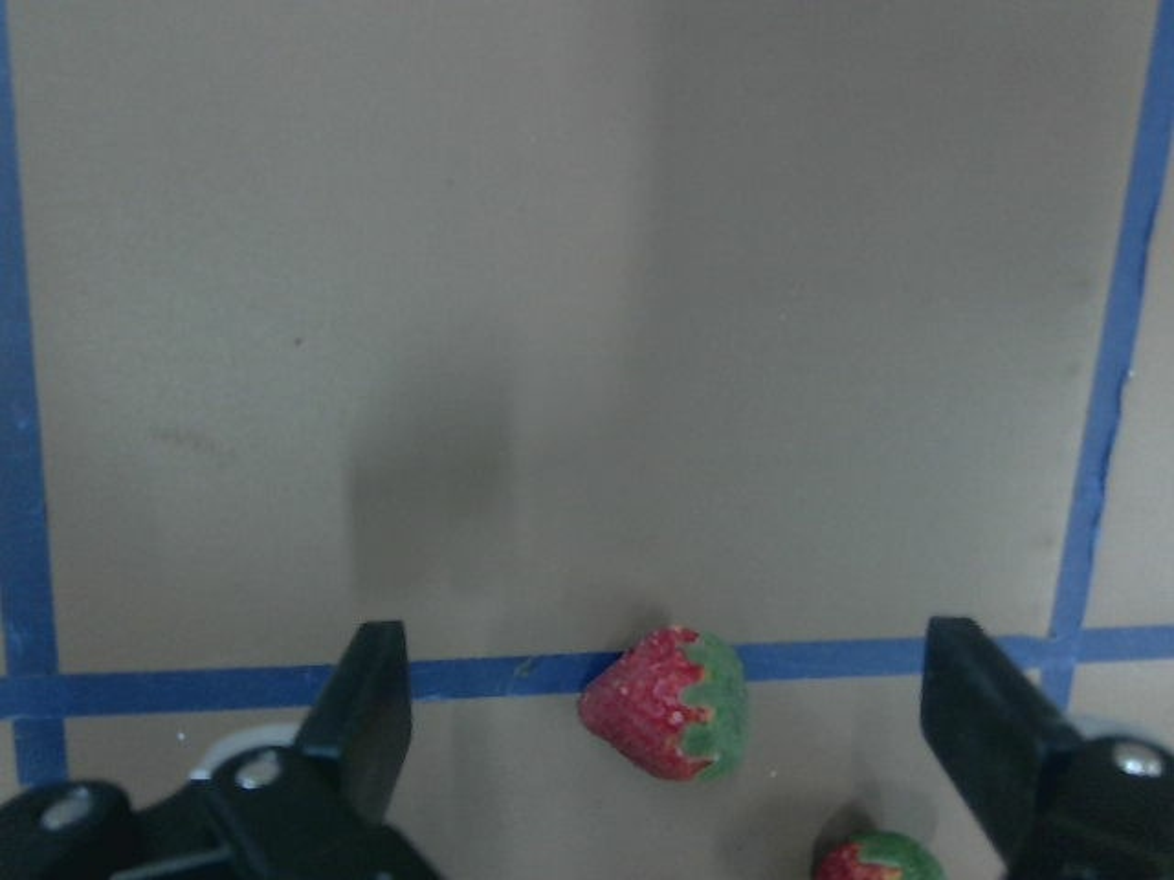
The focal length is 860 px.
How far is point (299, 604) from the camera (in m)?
0.18
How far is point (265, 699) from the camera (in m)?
0.18
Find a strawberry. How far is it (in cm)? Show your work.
Position in the image: (666, 704)
Opposite edges: (619, 659), (742, 749)
Size in pixels = sqrt((742 - 619)^2 + (749 - 659)^2) = 152 px
Real size: about 3.1 cm
Depth = focal length * real size / size in pixels = 860 * 3.1 / 152 = 17.5 cm
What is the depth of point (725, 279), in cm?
18.2
